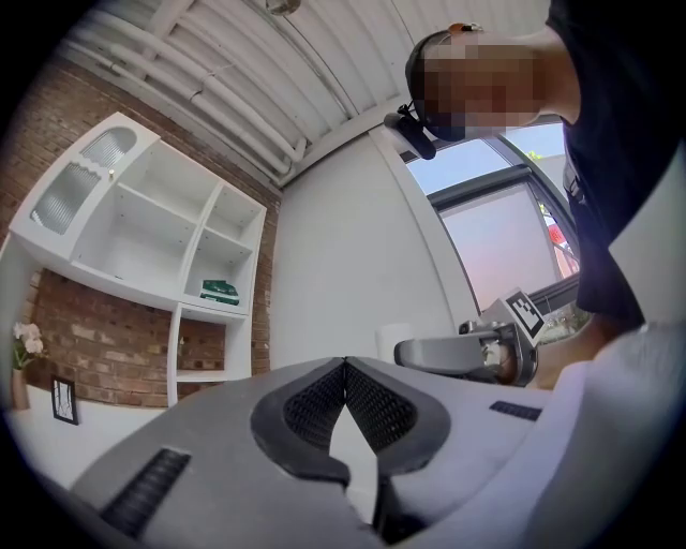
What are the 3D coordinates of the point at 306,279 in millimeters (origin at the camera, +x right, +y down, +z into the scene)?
(-255, 38, 1057)

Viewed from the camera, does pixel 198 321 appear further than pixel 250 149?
No

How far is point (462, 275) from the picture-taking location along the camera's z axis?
0.581 meters

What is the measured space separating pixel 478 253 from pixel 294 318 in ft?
4.075

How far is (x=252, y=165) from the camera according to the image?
1.297m

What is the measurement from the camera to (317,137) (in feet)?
4.770

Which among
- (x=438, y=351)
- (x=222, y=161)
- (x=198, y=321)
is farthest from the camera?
(x=222, y=161)

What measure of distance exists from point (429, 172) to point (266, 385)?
5.582ft

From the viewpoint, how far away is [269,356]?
1002 mm

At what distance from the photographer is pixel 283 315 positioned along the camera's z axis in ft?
3.490

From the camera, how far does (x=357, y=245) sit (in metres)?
0.932

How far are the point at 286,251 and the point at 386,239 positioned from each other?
0.821 meters

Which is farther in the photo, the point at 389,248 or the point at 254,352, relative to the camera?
the point at 254,352

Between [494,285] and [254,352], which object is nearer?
[494,285]

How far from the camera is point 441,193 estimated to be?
1008 mm

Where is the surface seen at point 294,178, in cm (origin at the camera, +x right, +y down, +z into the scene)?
(-59.6, -113.7, 171.9)

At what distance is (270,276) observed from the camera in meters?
1.262

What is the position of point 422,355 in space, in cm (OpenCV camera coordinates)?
(6.5, 6.7, 11.7)

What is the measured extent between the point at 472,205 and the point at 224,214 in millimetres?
1713

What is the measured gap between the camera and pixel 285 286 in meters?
1.145

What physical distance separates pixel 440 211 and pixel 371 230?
58.1 cm

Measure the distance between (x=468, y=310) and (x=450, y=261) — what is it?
0.723 ft

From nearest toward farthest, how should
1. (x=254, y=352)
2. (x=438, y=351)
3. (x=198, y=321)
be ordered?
1. (x=438, y=351)
2. (x=198, y=321)
3. (x=254, y=352)
